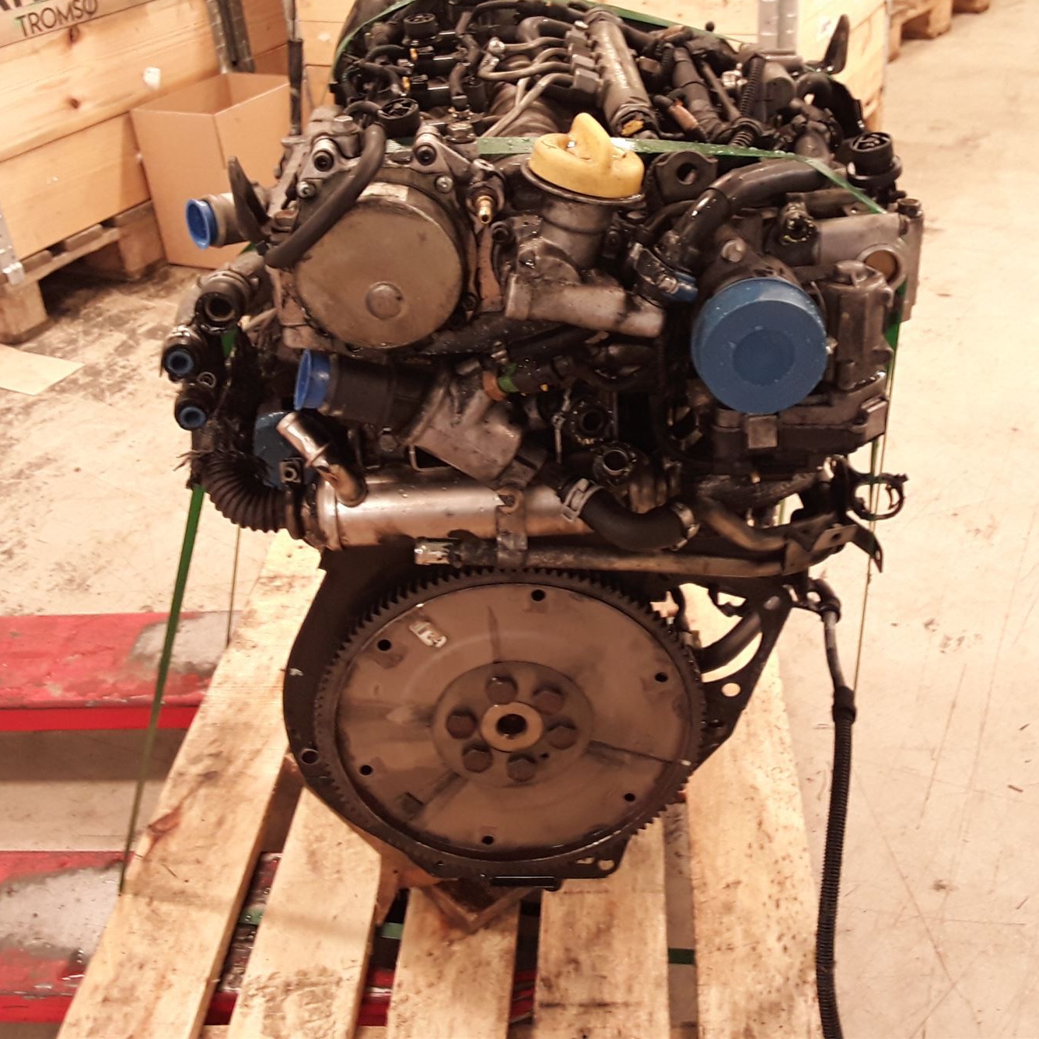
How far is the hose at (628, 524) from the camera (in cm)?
84.8
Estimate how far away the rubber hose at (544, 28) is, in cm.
104.9
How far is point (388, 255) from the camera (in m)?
0.77
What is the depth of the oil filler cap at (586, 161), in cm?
74.9
